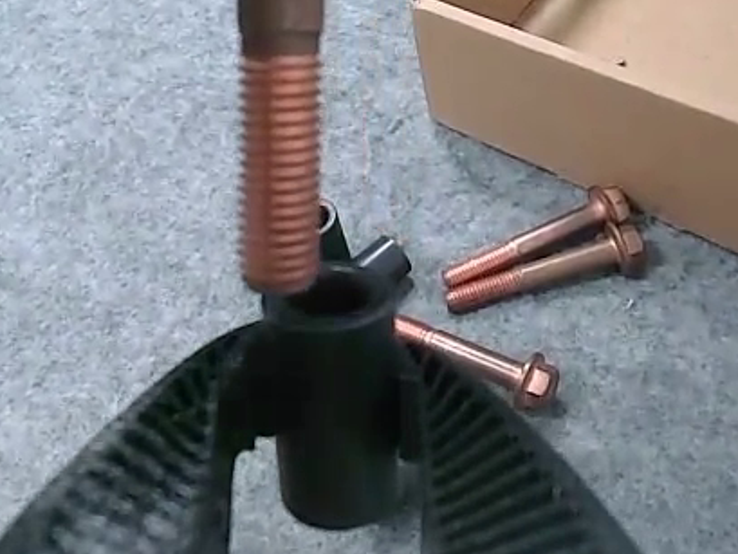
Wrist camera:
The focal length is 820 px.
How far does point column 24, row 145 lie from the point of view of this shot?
376 millimetres
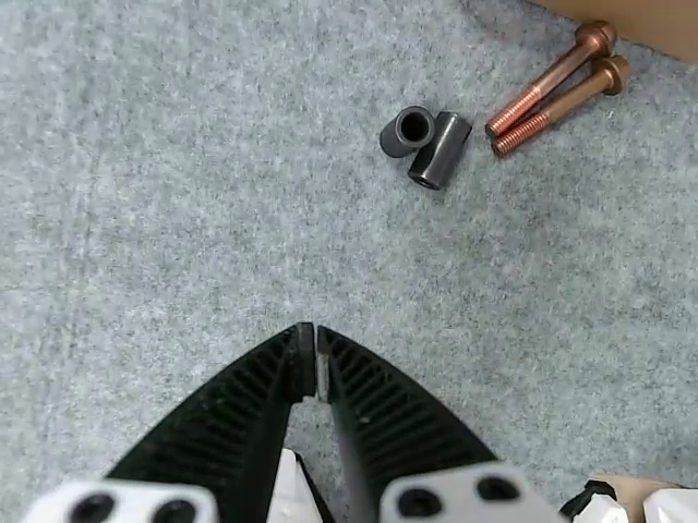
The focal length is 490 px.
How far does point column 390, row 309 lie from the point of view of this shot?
241 millimetres
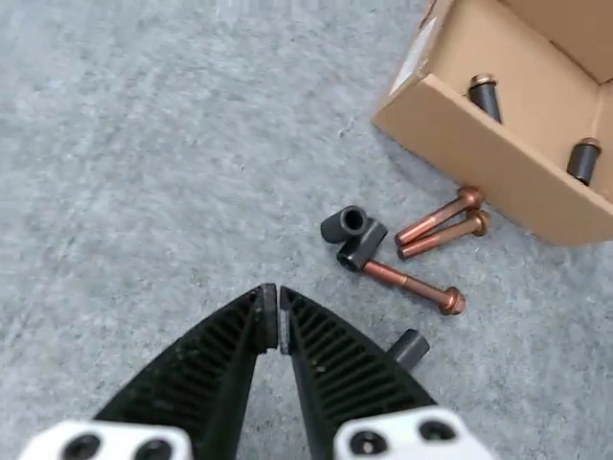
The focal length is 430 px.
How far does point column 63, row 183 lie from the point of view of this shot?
233 millimetres
